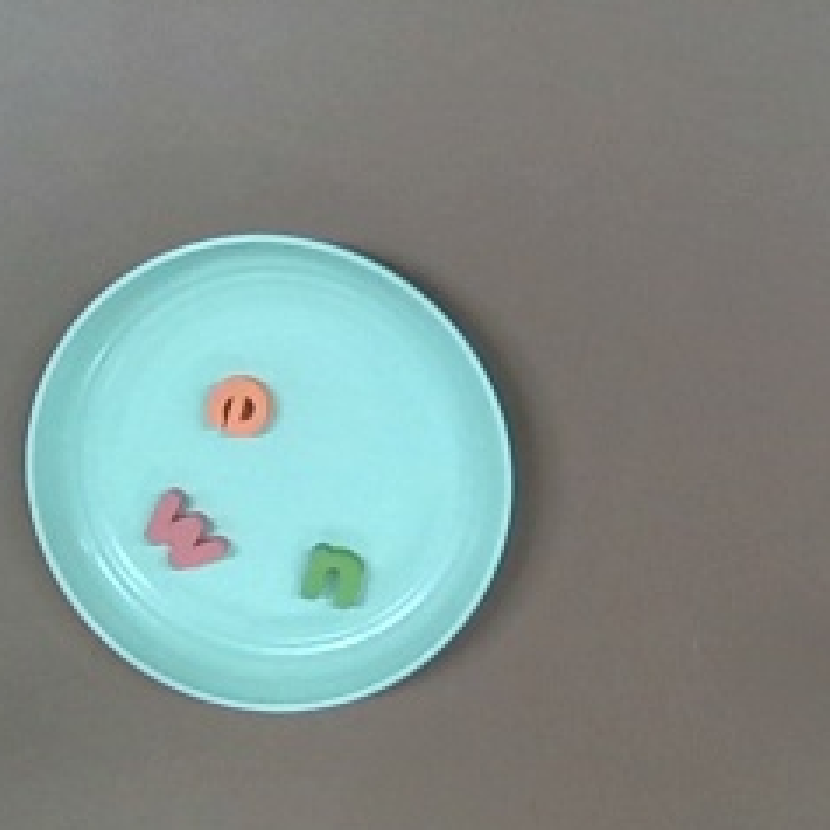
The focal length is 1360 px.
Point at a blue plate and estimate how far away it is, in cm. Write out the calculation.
Position in the image: (358, 520)
Endpoints: (29, 472), (509, 472)
Apparent size = 509 - 29 = 480 px
Real size: about 19.6 cm
Distance = focal length * real size / apparent size = 1360 * 19.6 / 480 = 55.5 cm
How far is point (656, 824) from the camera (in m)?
0.590
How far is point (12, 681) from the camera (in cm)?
59.7
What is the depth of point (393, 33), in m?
0.530
